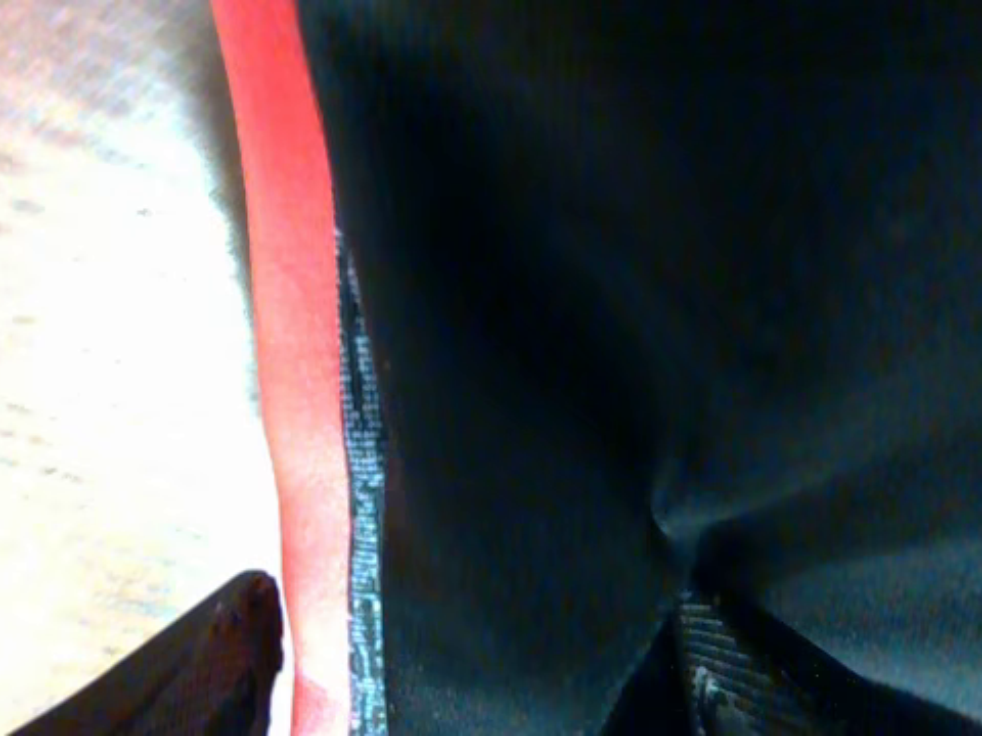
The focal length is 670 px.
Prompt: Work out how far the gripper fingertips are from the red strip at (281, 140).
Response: 0.067 metres away.

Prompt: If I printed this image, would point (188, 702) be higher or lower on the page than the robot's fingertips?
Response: Point (188, 702) is lower in the image.

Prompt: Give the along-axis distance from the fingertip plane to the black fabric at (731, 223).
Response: Approx. 0.013 metres.

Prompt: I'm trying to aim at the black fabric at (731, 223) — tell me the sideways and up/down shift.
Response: 0.033 metres right and 0.052 metres up, roughly.

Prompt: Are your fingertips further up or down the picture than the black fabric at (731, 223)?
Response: In the picture, the fingertips appear further down.

